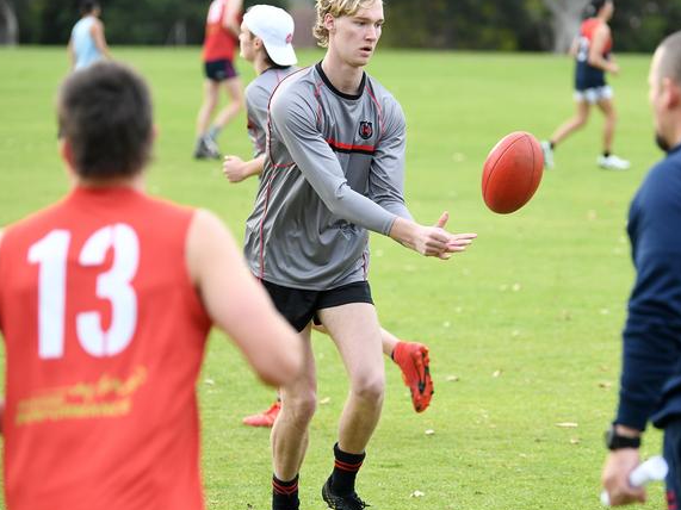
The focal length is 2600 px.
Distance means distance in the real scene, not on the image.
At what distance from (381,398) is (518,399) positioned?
16.1 ft

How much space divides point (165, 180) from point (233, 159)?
21.6 meters

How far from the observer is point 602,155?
39.1 metres

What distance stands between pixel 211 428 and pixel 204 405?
3.15 ft

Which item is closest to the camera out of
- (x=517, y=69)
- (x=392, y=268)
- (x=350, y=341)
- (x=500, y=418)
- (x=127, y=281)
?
(x=127, y=281)

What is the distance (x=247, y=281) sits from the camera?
5.99 m

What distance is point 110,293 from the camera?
5.98 metres

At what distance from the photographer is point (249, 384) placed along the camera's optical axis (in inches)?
667

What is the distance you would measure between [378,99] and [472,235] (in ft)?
4.28

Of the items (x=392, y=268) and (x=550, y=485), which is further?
(x=392, y=268)

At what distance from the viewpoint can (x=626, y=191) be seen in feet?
113

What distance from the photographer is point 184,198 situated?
31977 mm

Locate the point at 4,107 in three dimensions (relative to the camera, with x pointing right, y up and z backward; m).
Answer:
(-6.72, 2.94, -52.06)

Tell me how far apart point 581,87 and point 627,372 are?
2995 cm

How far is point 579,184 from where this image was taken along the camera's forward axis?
117 feet

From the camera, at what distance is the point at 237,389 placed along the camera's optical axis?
16.7 m

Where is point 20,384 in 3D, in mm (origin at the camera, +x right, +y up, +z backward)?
(-746, -302, -6076)

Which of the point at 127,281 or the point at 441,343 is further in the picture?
the point at 441,343

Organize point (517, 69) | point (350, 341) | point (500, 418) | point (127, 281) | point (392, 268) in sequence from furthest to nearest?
point (517, 69)
point (392, 268)
point (500, 418)
point (350, 341)
point (127, 281)

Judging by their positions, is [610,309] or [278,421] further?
[610,309]

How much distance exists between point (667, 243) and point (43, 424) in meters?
1.83

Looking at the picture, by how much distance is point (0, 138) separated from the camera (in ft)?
144

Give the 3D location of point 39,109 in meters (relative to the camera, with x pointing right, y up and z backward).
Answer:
(-6.06, 2.94, -52.50)
